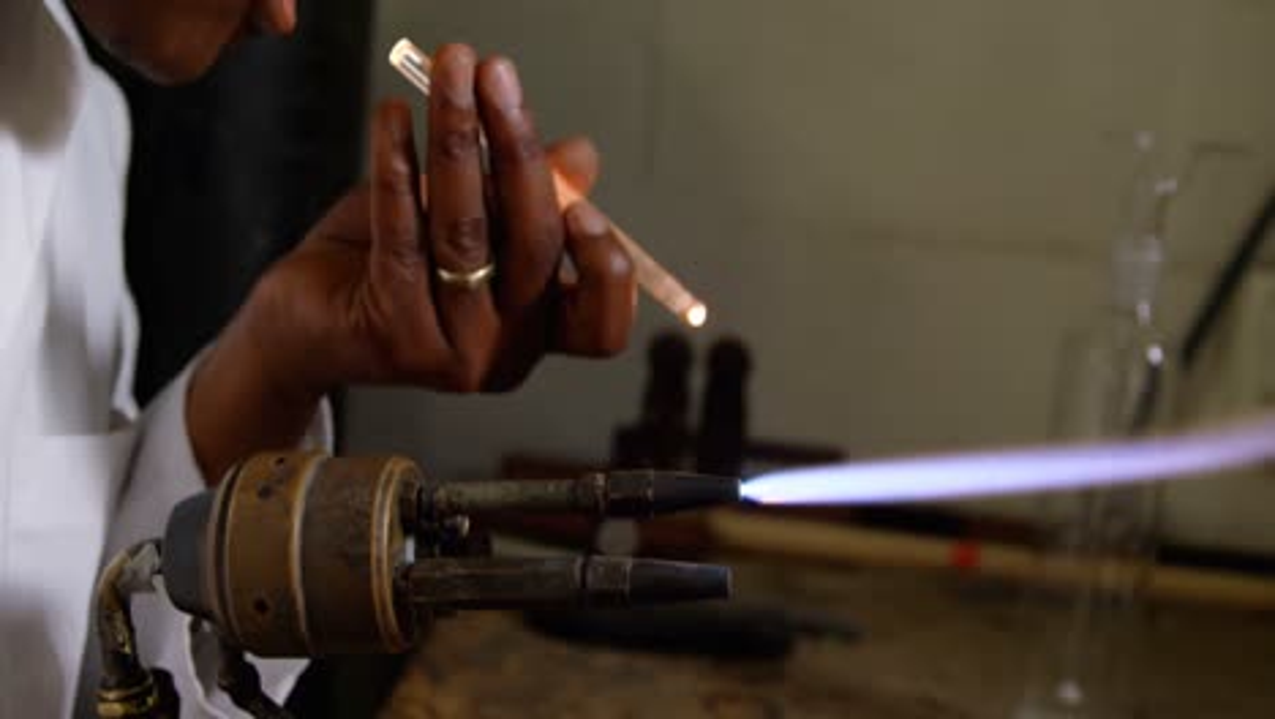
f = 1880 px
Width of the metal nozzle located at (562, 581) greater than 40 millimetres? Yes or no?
No.

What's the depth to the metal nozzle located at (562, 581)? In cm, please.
79.0 centimetres.

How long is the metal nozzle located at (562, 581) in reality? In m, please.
0.135 metres.

